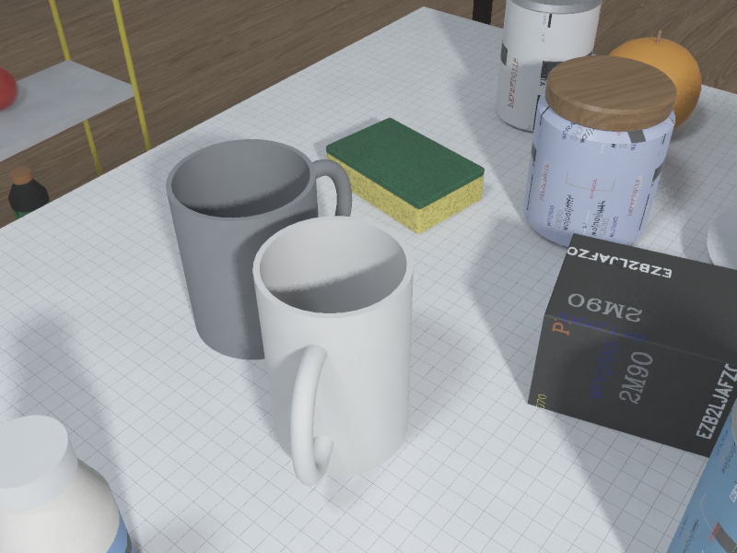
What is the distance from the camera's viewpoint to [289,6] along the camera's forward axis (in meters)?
3.248

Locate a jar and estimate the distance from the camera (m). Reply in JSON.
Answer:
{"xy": [598, 148], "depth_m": 0.473}

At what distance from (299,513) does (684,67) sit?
45.1cm

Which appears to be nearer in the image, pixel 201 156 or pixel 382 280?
pixel 382 280

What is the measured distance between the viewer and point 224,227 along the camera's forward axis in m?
0.393

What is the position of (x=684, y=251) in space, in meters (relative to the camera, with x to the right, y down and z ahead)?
(0.218, -0.017, 0.530)

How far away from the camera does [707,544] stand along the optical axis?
28.9 centimetres

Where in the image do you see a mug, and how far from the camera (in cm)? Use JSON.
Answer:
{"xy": [238, 241], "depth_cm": 39.9}

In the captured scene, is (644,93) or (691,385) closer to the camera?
(691,385)

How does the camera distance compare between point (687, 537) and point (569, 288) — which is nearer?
point (687, 537)

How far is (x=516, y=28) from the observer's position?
607mm

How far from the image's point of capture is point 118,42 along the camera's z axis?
9.801 ft

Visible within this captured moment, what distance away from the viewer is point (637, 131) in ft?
1.541

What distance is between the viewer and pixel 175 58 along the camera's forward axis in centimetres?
287.4

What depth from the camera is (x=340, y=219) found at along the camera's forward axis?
374 millimetres

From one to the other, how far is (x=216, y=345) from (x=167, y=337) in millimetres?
36

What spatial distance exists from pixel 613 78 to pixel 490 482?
0.882 ft

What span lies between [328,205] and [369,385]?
24.6 centimetres

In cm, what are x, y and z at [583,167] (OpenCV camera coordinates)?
(13.6, -6.9, 48.4)
